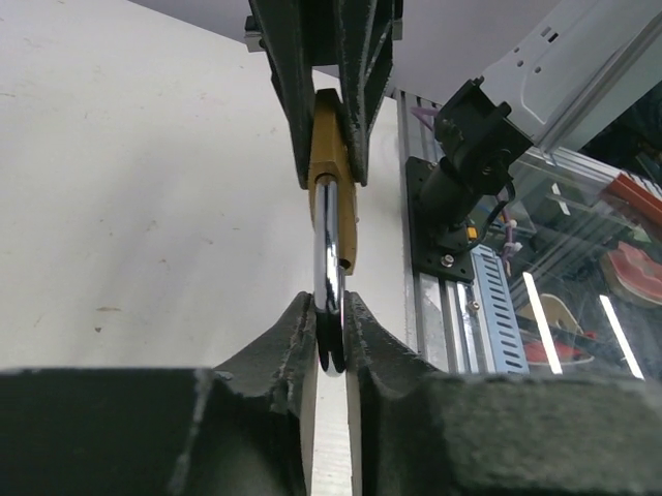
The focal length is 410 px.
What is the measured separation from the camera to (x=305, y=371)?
9.8cm

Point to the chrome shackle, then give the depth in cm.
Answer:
(328, 249), 13.5 cm

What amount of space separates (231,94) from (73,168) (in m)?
0.225

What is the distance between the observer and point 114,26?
1.724 feet

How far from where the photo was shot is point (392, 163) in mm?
531

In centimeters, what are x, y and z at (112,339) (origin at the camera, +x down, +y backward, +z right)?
(5.9, -27.3, -14.9)

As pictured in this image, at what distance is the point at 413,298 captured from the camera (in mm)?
393

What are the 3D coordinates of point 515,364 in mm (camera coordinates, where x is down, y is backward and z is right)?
(105, -378, 173)

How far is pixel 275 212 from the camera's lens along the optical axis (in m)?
0.402

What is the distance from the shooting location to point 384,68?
19.6 centimetres

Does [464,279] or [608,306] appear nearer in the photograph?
[464,279]

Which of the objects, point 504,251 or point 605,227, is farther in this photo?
point 605,227

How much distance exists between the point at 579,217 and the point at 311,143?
0.592 meters

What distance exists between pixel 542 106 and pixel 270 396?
1.272 ft

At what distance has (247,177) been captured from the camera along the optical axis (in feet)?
1.381

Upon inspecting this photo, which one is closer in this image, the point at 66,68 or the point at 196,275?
the point at 196,275

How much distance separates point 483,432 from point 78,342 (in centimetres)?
29.6

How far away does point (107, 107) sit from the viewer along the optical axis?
419mm
